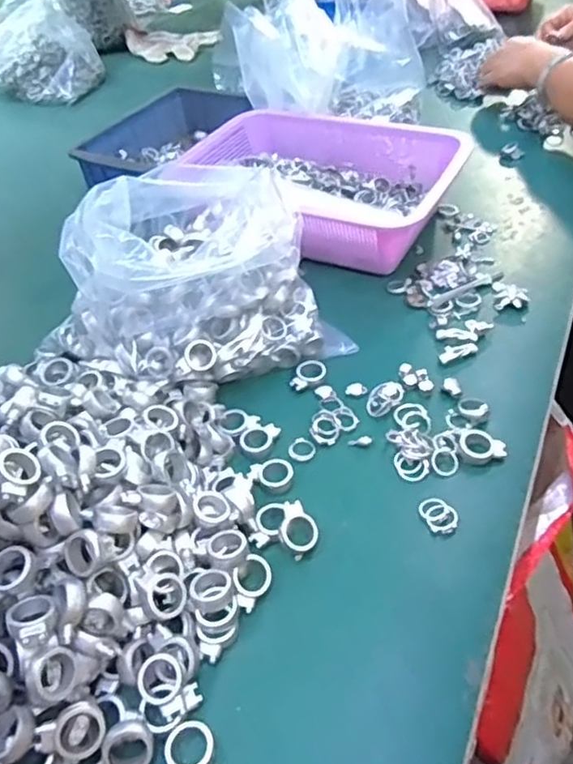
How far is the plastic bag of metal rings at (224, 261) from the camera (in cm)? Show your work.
Opposite edges: (57, 341), (351, 341)
Actual span ≈ 26.0 cm
Span in pixels = 351 − 57 = 294 px
Focal length ≈ 640 px
Distance from the camera = focal length × actual span ÷ span in pixels = 640 × 26.0 ÷ 294 = 56.6 cm
